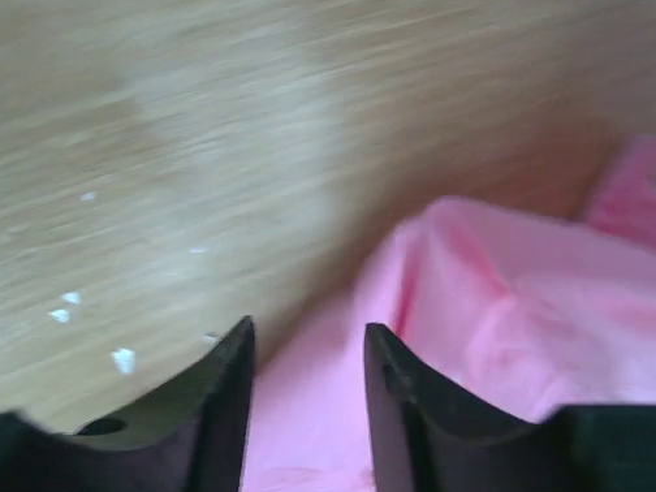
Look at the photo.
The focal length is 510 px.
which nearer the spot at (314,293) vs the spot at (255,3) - The spot at (255,3)
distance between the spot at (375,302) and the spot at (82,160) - 179 mm
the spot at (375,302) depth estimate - 313 mm
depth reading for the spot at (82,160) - 233 mm
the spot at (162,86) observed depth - 239 mm
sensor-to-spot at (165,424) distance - 69 mm
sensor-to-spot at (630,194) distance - 410 mm
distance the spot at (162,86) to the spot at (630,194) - 364 mm
